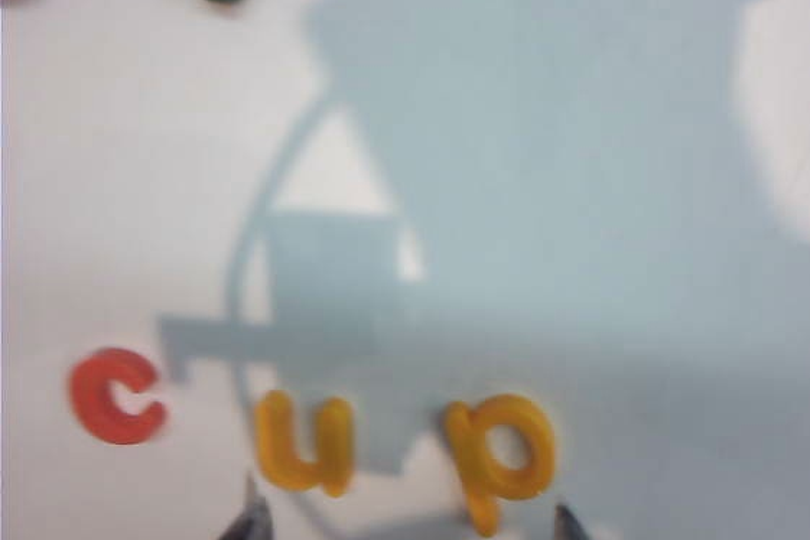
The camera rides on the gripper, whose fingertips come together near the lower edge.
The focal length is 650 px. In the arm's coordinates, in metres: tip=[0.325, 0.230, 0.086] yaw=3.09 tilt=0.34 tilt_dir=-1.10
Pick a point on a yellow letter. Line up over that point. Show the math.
Yellow letter: pixel (485, 478)
Going straight down, the gripper lands at: (473, 371)
Error right in the image ~ 0.003 m
Error up in the image ~ -0.026 m
Image right, in the arm's axes = (cos(yaw), sin(yaw)) = (cos(3.09), sin(3.09)) = (-0.999, 0.052)
Image up, in the arm's axes = (-sin(yaw), cos(yaw)) = (-0.052, -0.999)
Move = error right * image right + error up * image up = 0.003 * (-0.999, 0.052) + (-0.026) * (-0.052, -0.999) = (-0.002, 0.026) m
Target = tip + move = (0.325, 0.230) + (-0.002, 0.026) = (0.323, 0.256) m
Length of the move = sqrt((-0.002)**2 + 0.026**2) = 0.026 m
Lined up before the move (within 0.02 m)? 0.026 >= 0.02, so no
